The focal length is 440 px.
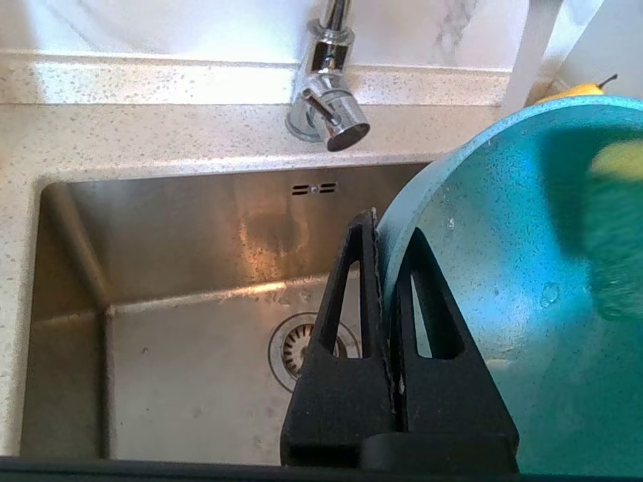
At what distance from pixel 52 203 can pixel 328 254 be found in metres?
0.316

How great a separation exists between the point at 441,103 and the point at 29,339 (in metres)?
0.500

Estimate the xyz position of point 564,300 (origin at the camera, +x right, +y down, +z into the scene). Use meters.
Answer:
(0.105, 0.026, 0.180)

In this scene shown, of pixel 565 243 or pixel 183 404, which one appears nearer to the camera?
pixel 565 243

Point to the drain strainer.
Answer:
(302, 345)

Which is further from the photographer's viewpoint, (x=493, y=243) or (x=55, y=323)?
(x=55, y=323)

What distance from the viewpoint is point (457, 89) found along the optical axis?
54.5 centimetres

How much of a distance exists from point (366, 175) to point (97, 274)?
31.1 centimetres

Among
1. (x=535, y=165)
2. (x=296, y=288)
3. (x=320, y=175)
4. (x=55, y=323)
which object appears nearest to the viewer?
(x=535, y=165)

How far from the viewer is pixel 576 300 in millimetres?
178

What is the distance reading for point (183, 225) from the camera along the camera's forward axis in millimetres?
452

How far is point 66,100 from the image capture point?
40.6 centimetres

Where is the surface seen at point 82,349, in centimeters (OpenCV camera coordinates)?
(-22.6, 10.3, 41.0)

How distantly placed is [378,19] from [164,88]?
23.0cm

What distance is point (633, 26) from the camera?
1.694 ft

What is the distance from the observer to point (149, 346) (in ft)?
1.686

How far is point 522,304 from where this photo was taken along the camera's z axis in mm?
184

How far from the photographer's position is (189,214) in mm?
443
